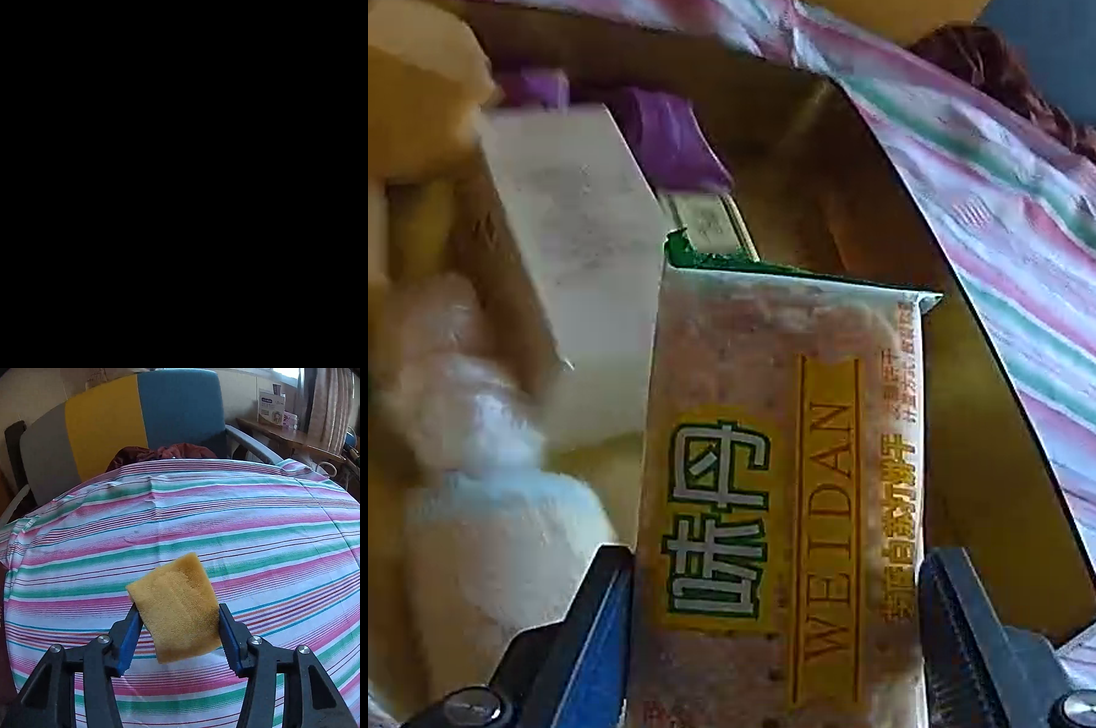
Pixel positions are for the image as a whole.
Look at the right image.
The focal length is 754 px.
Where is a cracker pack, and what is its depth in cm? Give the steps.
Pixel: (784, 551)
Edge pixels: (636, 536), (924, 556)
Apparent size = √((924 − 636)² + (556 − 536)²) = 289 px
Real size ≈ 4.4 cm
Distance from the camera = focal length × real size / apparent size = 754 × 4.4 / 289 = 11.5 cm
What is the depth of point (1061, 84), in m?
0.990
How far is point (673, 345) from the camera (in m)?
0.120
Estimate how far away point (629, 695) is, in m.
0.101
